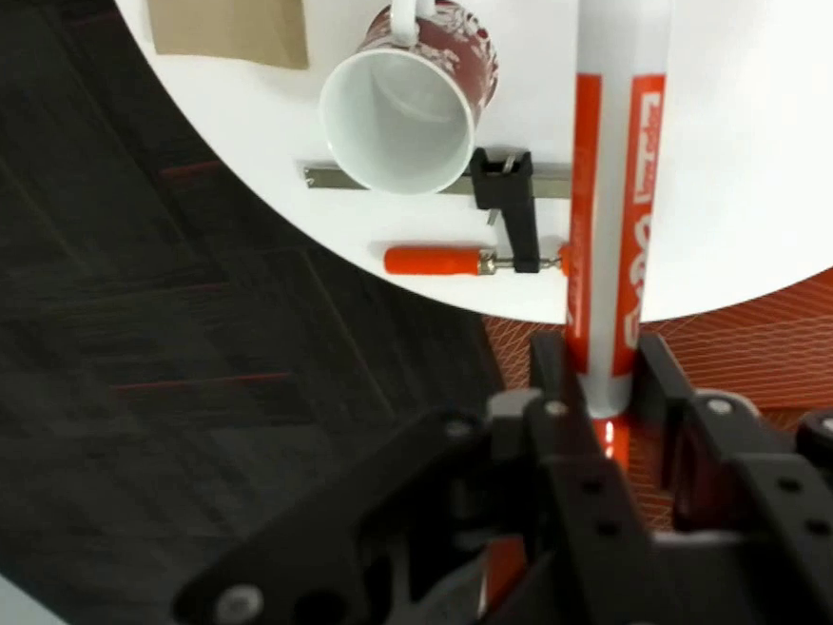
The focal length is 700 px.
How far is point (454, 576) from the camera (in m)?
0.12
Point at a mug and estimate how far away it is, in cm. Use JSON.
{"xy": [399, 124], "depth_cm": 46.0}
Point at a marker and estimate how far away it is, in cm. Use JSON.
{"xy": [620, 205], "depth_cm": 13.8}
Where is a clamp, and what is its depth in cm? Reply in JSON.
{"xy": [509, 191], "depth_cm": 49.2}
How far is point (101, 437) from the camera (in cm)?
248.6
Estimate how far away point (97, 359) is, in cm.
216.0
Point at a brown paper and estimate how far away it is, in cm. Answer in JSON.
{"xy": [225, 9], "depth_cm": 46.3}
